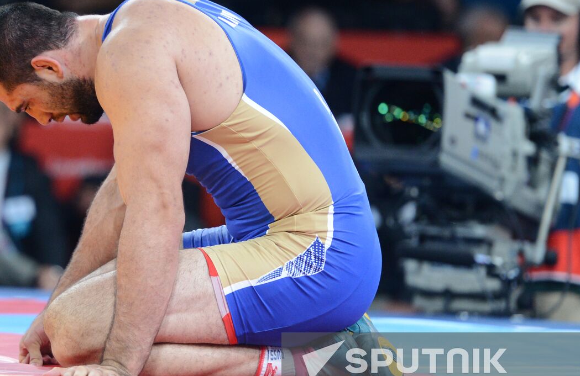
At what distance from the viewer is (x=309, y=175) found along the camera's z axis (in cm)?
508

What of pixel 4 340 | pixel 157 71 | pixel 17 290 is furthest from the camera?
pixel 17 290

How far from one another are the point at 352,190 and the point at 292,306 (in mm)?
406

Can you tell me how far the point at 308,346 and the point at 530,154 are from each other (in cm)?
373

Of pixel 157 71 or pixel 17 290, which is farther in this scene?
pixel 17 290

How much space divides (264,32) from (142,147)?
8124mm

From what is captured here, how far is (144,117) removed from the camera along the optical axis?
464 cm

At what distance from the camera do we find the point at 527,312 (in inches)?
358

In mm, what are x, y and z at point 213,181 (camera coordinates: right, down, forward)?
(-199, -16, 5294)

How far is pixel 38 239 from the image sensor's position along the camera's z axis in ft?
36.9

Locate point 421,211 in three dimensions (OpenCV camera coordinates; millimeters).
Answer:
(563, 102, 8675)

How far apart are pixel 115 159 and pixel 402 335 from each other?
7.37ft

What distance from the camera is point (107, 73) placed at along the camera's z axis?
4.74 metres

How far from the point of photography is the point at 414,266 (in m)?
8.65

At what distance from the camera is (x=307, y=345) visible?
519cm

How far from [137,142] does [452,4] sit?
10.5 m

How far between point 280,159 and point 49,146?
23.0 ft

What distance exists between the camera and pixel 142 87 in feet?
15.3

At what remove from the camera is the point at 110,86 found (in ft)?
15.5

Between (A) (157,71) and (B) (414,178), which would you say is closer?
(A) (157,71)

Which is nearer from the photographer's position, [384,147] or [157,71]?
[157,71]

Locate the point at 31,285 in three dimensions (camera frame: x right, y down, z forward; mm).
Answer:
(-1407, 529, 10998)

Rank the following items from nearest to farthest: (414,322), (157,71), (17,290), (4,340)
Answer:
(157,71) < (4,340) < (414,322) < (17,290)
